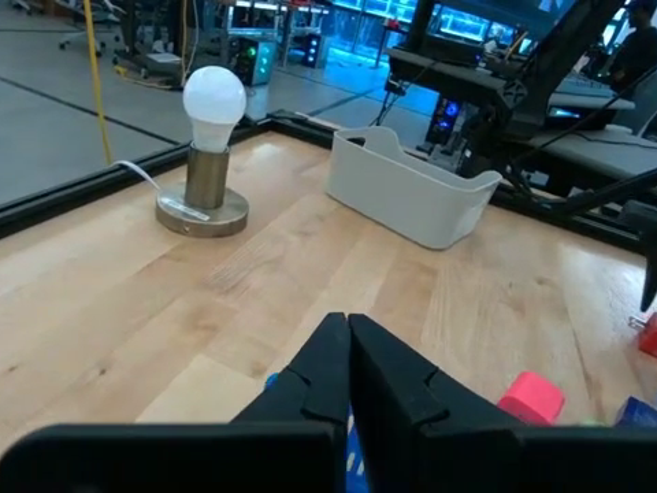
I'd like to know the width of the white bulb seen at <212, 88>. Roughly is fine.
~54 mm

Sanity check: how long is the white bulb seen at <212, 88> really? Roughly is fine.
~77 mm

